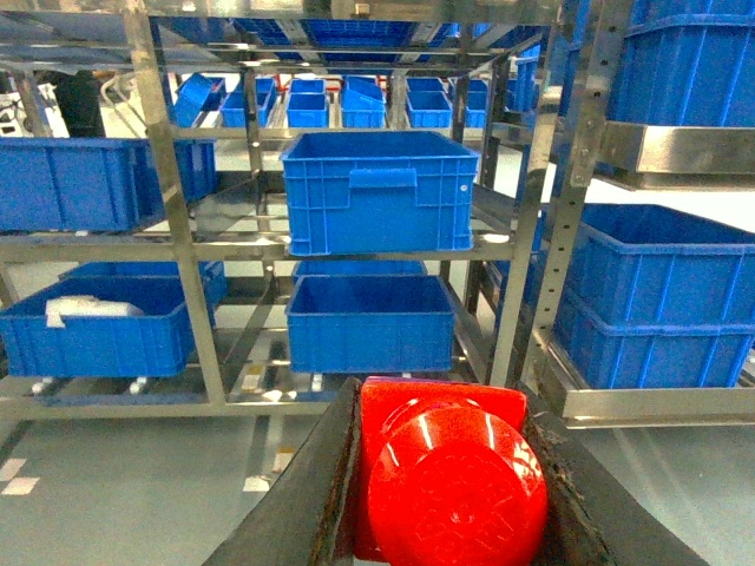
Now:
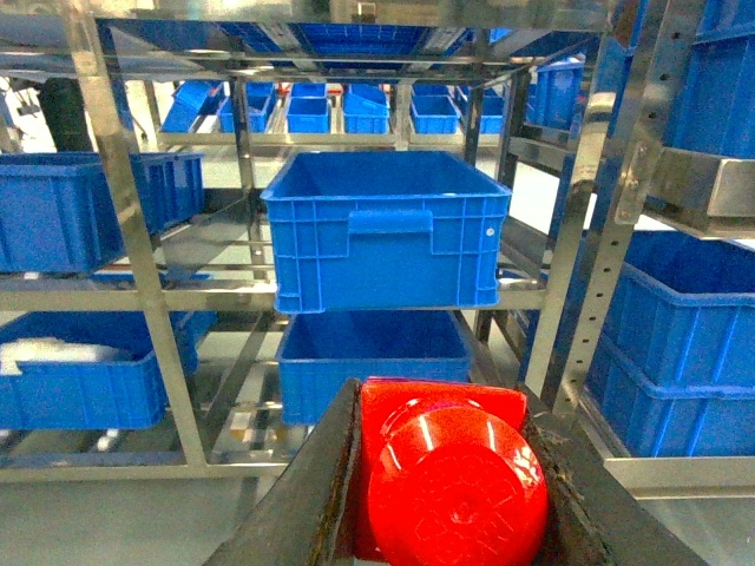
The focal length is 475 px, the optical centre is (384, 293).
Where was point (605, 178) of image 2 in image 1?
[562, 151]
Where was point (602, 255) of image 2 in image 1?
[561, 214]
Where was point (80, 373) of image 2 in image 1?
[115, 326]
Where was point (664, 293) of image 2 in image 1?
[613, 244]
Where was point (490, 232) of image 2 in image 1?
[463, 188]
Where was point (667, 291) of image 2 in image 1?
[614, 243]
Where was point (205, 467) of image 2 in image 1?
[225, 405]
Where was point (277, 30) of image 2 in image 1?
[290, 25]
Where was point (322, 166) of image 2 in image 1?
[327, 140]
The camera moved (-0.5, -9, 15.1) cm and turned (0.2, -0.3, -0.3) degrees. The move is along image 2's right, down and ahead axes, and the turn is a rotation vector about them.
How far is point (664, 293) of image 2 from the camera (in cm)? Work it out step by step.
In image 1: (613, 244)
Lens distortion: small
Without the rotation = (613, 244) rotated by (-0.2, 0.3, 0.3) degrees = (616, 247)
Parallax in x = 616 - 664 = -48 px
Pixels from centre = 616 - 384 = 232 px
Depth = (focal length × move right - pixels from centre × move ahead) / parallax = (475 × (-0.5) - 232 × 15.1) / (-48) = (-237.5 - 3503.2) / (-48) = -3740.7 / (-48) = 77.9 cm
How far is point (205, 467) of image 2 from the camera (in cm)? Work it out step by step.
In image 1: (225, 405)
Lens distortion: small
Without the rotation = (225, 405) rotated by (-0.2, 0.3, 0.3) degrees = (227, 406)
Parallax in y = 406 - 467 = -61 px
Pixels from centre = 406 - 293 = 113 px
Depth = (focal length × move down - pixels from centre × move ahead) / parallax = (475 × (-9) - 113 × 15.1) / (-61) = (-4275 - 1706.3) / (-61) = -5981.3 / (-61) = 98.1 cm
